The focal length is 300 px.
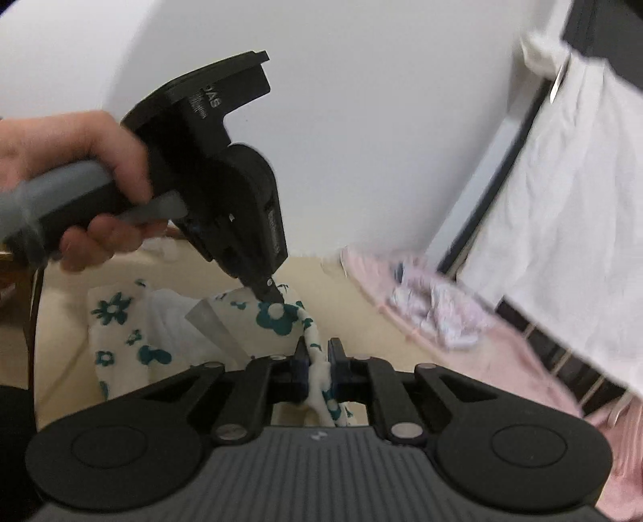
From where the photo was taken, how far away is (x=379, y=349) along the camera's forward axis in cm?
38.1

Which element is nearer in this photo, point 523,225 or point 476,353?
point 476,353

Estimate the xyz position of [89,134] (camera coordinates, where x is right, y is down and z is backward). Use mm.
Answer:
(-115, -70, -105)

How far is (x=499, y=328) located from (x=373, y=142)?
1.608ft

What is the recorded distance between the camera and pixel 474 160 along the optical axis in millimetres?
762

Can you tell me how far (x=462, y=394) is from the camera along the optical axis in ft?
0.248

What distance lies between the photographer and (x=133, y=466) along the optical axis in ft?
0.137

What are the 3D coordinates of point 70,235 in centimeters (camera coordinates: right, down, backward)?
(-13.0, -2.1, -11.5)

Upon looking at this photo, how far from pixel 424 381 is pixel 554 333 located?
0.690m

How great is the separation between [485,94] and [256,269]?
77.7 centimetres

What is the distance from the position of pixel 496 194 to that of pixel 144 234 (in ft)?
2.913

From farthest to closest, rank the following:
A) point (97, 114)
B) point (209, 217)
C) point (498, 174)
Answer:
point (498, 174) > point (209, 217) > point (97, 114)

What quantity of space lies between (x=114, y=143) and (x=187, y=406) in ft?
0.421

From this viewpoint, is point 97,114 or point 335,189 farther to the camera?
point 335,189

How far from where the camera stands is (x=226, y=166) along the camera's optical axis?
0.432ft

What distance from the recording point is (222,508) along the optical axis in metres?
0.037

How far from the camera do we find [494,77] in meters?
0.573

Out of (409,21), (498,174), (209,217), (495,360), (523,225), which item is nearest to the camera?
(209,217)

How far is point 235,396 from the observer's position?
7.2cm

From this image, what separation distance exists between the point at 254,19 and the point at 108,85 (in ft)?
0.570

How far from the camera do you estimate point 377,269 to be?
59.6cm

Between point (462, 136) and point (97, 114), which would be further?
point (462, 136)

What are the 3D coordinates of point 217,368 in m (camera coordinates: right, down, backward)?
(-0.033, 0.028, -0.087)
